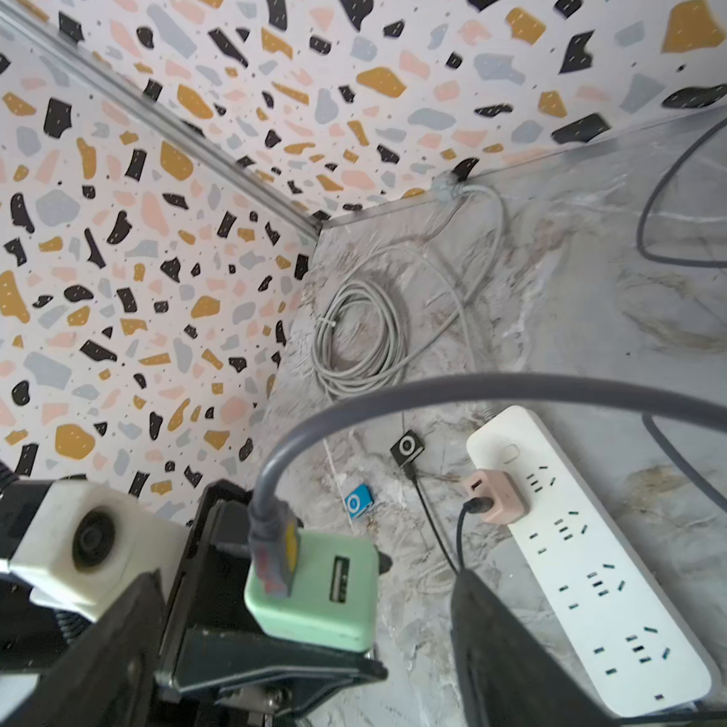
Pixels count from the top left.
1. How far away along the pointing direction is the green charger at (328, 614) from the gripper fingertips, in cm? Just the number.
0.9
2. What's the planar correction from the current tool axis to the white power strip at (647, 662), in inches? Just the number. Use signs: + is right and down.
(9.5, 8.6)
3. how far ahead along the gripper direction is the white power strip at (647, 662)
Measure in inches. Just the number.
4.3
